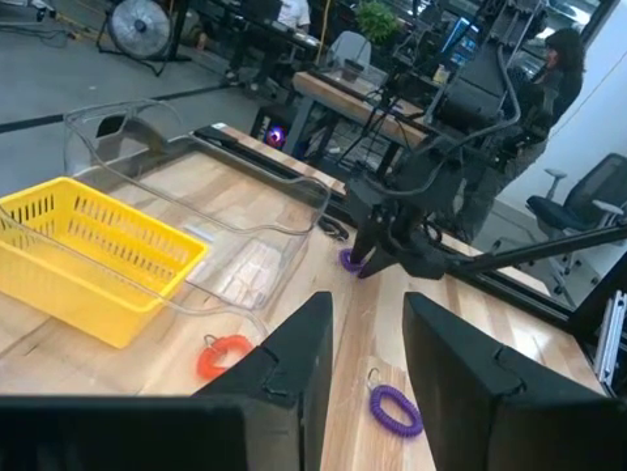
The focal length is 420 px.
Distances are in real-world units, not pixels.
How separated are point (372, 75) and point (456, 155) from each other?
229.6cm

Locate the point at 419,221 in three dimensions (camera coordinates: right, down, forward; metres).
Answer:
(0.125, -0.016, 0.493)

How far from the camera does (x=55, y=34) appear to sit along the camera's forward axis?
3.746 m

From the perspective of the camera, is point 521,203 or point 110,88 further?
point 521,203

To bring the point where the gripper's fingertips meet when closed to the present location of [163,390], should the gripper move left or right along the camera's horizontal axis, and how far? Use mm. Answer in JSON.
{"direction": "left", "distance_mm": 127}

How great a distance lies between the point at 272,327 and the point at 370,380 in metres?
0.111

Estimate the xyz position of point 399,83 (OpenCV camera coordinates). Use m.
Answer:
(0.416, -0.739, 2.041)

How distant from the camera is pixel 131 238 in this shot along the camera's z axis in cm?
40.8

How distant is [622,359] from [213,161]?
2.554ft

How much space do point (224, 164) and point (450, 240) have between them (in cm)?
44.2

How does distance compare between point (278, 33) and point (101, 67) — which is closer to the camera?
point (101, 67)

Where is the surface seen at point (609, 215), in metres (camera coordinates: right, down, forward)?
(2.438, -0.167, 3.356)

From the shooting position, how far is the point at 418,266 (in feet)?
1.598

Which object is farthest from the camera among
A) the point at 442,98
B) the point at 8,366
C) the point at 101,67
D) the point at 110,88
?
the point at 101,67

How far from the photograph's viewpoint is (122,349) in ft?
1.101

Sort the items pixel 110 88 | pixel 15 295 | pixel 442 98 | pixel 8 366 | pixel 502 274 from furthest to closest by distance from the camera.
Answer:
pixel 110 88, pixel 502 274, pixel 442 98, pixel 15 295, pixel 8 366

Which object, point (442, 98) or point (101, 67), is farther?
point (101, 67)

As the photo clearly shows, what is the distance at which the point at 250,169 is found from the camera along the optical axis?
72.3 centimetres

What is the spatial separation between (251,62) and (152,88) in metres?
1.046

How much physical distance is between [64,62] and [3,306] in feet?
12.084

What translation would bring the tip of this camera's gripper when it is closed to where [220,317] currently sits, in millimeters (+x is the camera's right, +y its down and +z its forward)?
(-104, 58, 302)

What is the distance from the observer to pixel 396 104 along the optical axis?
80.19 inches

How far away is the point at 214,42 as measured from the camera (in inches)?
174.15

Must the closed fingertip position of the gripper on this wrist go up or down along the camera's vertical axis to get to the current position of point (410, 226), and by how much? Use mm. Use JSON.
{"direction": "up", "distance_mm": 30}

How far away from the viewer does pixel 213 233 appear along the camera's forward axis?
0.530 meters

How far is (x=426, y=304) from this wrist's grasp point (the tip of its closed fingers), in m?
0.018

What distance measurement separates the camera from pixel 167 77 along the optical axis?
3939mm
